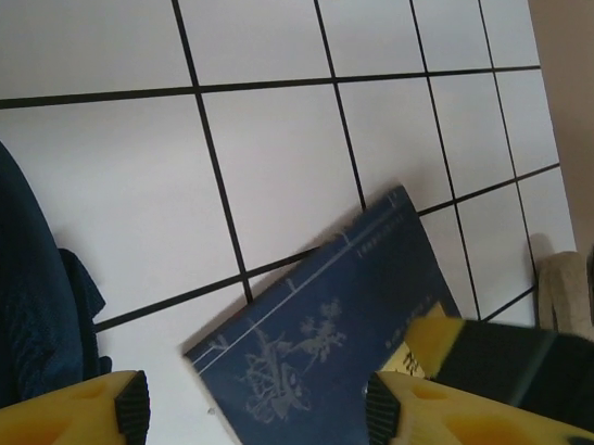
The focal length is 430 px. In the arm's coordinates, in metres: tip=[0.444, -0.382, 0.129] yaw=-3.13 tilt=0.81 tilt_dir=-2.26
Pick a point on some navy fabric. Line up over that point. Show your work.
Navy fabric: pixel (32, 301)
Going straight down, the gripper lands at: (110, 340)
Offset right in the picture: about -0.034 m
Offset up in the picture: about 0.018 m
Picture right, in the arm's axes = (cos(yaw), sin(yaw)) = (cos(-3.13), sin(-3.13)) = (-1.000, -0.012)
Picture up, in the arm's axes = (-sin(yaw), cos(yaw)) = (0.012, -1.000)
Move = offset right * picture right + offset up * picture up = -0.034 * (-1.000, -0.012) + 0.018 * (0.012, -1.000) = (0.034, -0.018) m
New position = tip + move = (0.444, -0.382) + (0.034, -0.018) = (0.478, -0.400) m
Length of the move = sqrt(0.034^2 + (-0.018)^2) = 0.038 m
Lined up before moving (within 0.02 m)? 0.038 >= 0.02, so no
